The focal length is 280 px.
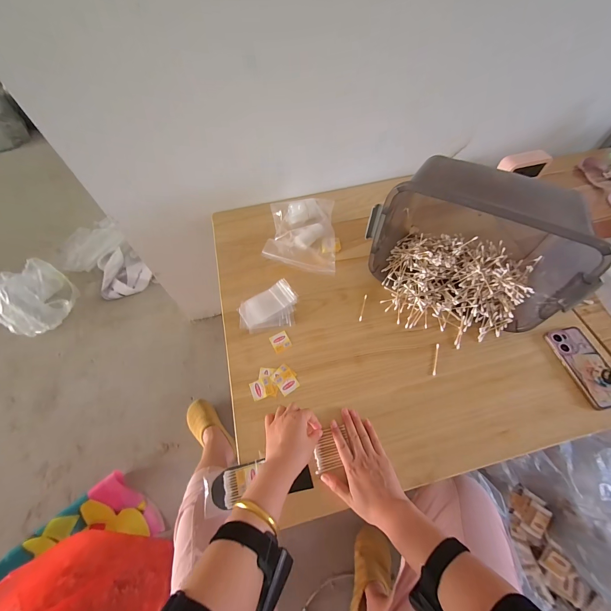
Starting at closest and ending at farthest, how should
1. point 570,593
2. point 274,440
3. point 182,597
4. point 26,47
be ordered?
point 182,597 < point 274,440 < point 26,47 < point 570,593

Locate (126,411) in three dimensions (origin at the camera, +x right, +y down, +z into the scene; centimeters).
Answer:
(-67.5, 39.8, 106.7)

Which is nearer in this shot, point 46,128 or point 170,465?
point 46,128

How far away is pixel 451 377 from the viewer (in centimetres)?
57.0

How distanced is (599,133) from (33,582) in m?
2.079

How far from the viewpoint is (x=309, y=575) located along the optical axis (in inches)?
31.89

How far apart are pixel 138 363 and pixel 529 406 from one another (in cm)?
125.4

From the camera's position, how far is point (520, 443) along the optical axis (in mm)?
497

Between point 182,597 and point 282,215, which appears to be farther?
point 282,215

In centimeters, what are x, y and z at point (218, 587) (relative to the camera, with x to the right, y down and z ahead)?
(-8.7, 28.5, 28.6)

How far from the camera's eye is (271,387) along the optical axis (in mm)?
578

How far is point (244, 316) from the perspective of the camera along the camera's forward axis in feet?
2.150

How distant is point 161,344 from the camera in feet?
3.900

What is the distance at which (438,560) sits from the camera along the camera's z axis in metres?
0.342

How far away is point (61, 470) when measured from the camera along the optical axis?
0.961 m

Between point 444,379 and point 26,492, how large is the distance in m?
1.341

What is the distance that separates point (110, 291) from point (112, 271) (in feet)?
0.409

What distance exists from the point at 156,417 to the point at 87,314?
564mm

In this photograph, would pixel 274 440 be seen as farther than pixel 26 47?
No

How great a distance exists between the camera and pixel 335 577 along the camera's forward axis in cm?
81.6

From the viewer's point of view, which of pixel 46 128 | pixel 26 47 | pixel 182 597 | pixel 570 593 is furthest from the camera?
pixel 570 593

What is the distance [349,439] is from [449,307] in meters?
0.356

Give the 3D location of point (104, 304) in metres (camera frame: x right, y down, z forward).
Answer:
(-0.895, -0.003, 1.266)
